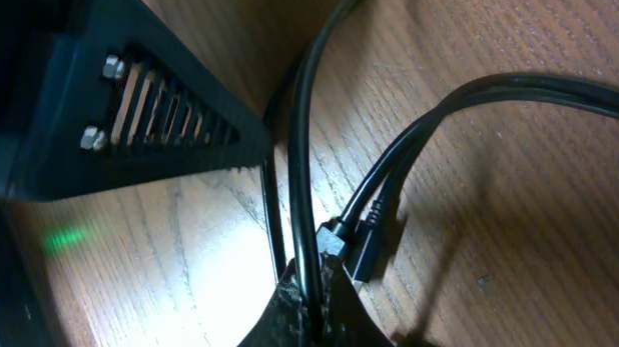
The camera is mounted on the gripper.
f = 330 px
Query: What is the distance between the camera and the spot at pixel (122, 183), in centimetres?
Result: 10.0
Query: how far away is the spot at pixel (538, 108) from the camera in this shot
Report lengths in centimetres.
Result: 11.3
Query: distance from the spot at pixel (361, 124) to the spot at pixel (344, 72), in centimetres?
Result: 2.4
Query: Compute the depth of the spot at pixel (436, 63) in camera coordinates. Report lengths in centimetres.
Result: 12.5
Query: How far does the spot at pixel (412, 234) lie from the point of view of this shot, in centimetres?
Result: 13.1
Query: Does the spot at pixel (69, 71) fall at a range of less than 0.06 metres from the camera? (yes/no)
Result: no
